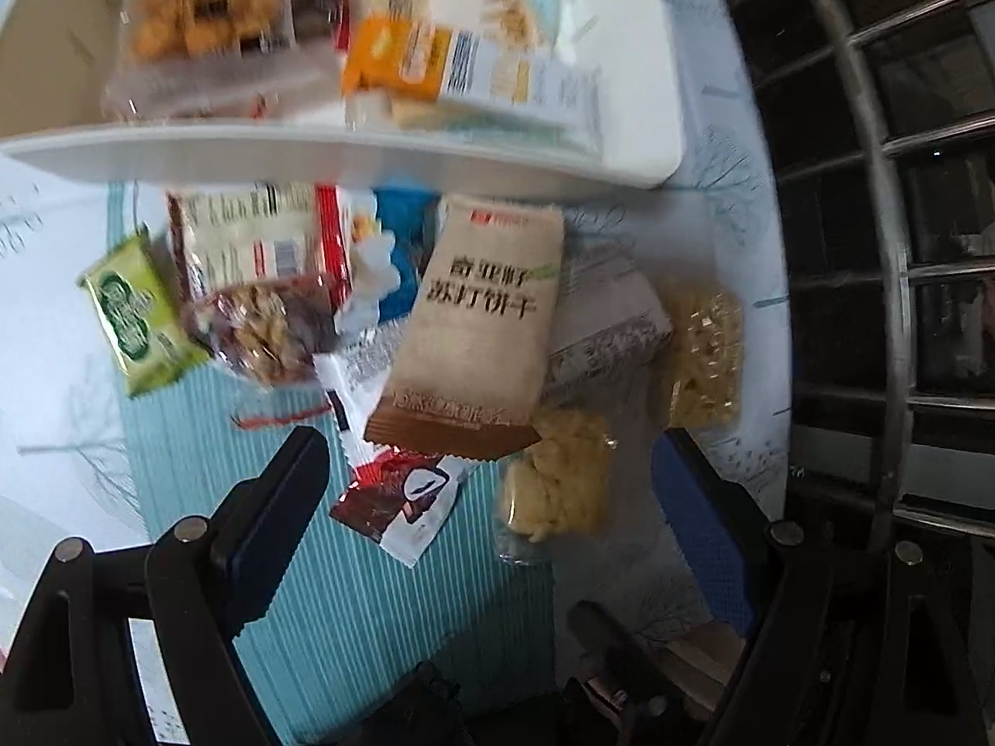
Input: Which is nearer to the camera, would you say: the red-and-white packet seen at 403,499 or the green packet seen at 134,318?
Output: That's the green packet.
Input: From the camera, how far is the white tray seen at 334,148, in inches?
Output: It's about 6.4 inches away.
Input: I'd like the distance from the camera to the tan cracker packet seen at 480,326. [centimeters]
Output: It's about 19.4 centimeters away.
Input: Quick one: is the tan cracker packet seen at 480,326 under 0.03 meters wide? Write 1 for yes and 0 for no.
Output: 0
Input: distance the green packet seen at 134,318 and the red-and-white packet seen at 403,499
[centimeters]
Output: They're about 16.4 centimeters apart.
